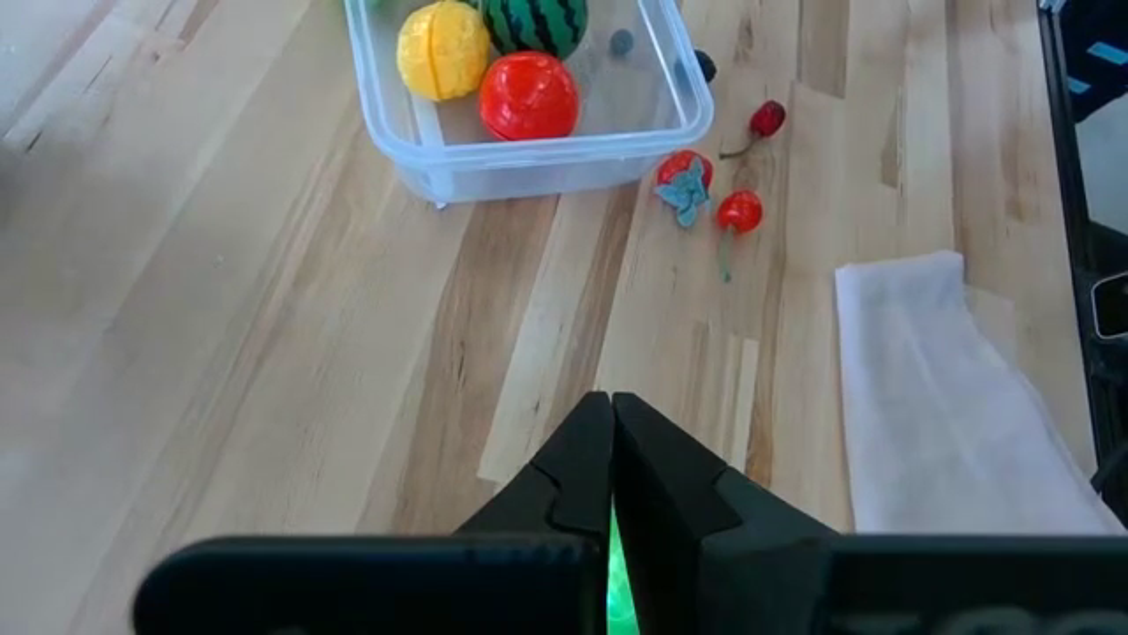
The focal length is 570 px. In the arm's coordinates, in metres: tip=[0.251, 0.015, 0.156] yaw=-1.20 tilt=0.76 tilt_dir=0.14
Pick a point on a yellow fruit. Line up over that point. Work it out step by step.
Yellow fruit: pixel (445, 37)
Where the gripper would land: (516, 501)
Offset right in the picture: about -0.050 m
Offset up in the picture: about 0.233 m
Picture right, in the arm's axes = (cos(yaw), sin(yaw)) = (cos(-1.20), sin(-1.20)) = (0.362, -0.932)
Picture up, in the arm's axes = (-sin(yaw), cos(yaw)) = (0.932, 0.362)
Move = offset right * picture right + offset up * picture up = -0.050 * (0.362, -0.932) + 0.233 * (0.932, 0.362) = (0.199, 0.131) m
Goal = tip + move = (0.251, 0.015) + (0.199, 0.131) = (0.450, 0.146) m
Length of the move = sqrt(0.199^2 + 0.131^2) = 0.238 m
Lined up before moving (within 0.02 m)? 0.238 >= 0.02, so no
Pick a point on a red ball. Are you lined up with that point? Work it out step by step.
Red ball: pixel (526, 94)
Where the gripper would land: (516, 501)
Offset right in the picture: about -0.005 m
Offset up in the picture: about 0.202 m
Picture right, in the arm's axes = (cos(yaw), sin(yaw)) = (cos(-1.20), sin(-1.20)) = (0.362, -0.932)
Picture up, in the arm's axes = (-sin(yaw), cos(yaw)) = (0.932, 0.362)
Move = offset right * picture right + offset up * picture up = -0.005 * (0.362, -0.932) + 0.202 * (0.932, 0.362) = (0.186, 0.078) m
Goal = tip + move = (0.251, 0.015) + (0.186, 0.078) = (0.437, 0.093) m
Length of the move = sqrt(0.186^2 + 0.078^2) = 0.202 m
Lined up (within 0.02 m)? 0.202 >= 0.02, so no
